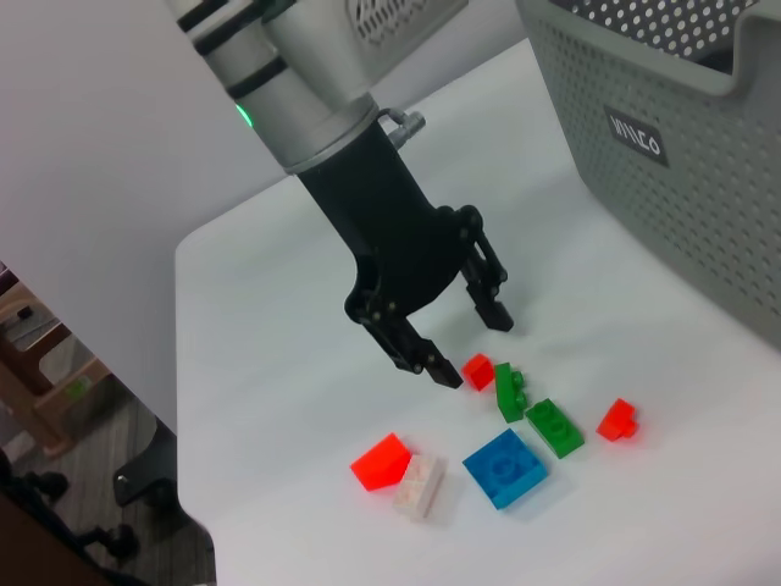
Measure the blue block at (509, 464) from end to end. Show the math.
Real span ≈ 3.0 cm
Edges: (481, 486), (529, 450)
Apparent span = √((529 − 481)² + (486 − 450)²) = 60 px
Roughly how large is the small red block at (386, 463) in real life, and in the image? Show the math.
Real span ≈ 3.1 cm
Edges: (363, 483), (406, 448)
Apparent span = √((406 − 363)² + (483 − 448)²) = 55 px
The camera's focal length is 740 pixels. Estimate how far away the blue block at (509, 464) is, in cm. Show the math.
Depth = focal length × real span ÷ apparent span = 740 × 3.0 ÷ 60 = 37.0 cm
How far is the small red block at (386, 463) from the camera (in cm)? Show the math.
Depth = focal length × real span ÷ apparent span = 740 × 3.1 ÷ 55 = 41.7 cm
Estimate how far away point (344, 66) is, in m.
0.30
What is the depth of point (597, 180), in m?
0.47
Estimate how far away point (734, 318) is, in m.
0.39
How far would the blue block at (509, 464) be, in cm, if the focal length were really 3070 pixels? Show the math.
Depth = focal length × real span ÷ apparent span = 3070 × 3.0 ÷ 60 = 153.5 cm
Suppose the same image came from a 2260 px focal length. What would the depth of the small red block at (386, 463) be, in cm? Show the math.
Depth = focal length × real span ÷ apparent span = 2260 × 3.1 ÷ 55 = 127.4 cm
